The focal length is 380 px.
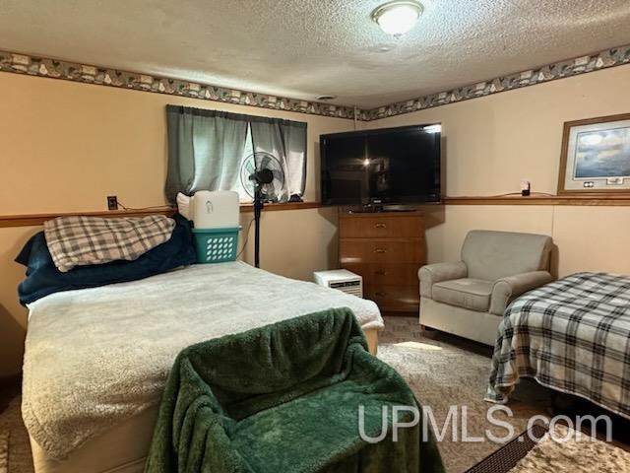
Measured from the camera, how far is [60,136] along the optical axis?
2633mm

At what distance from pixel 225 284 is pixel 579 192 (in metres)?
2.70

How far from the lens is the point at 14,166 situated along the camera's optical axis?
249 centimetres

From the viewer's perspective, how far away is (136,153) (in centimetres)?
293

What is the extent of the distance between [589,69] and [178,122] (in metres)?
3.15

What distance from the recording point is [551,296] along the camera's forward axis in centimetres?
220

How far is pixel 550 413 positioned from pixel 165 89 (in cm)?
339

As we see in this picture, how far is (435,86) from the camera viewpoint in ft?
11.3

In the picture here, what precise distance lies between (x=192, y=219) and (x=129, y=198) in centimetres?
51

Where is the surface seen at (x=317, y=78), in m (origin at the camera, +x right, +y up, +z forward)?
(0.02, 1.29, 3.08)

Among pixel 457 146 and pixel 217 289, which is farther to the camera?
pixel 457 146

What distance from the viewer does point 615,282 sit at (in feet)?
7.95

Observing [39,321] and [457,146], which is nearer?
[39,321]

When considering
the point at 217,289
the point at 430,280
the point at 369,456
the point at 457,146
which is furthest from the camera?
the point at 457,146

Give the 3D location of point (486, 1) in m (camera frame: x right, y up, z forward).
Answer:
(0.85, 1.17, 1.88)

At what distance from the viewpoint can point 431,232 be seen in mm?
3992

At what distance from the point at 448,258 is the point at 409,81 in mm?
1756

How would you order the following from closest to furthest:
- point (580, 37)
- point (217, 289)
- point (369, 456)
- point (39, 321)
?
point (369, 456)
point (39, 321)
point (217, 289)
point (580, 37)

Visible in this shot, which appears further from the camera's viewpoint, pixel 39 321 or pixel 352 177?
pixel 352 177

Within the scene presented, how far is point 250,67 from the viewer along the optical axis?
2.79 metres

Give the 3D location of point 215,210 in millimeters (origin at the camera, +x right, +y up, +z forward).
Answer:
(-771, 201, 2926)

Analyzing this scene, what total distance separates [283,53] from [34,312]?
2053mm

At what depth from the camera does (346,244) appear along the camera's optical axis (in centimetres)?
370
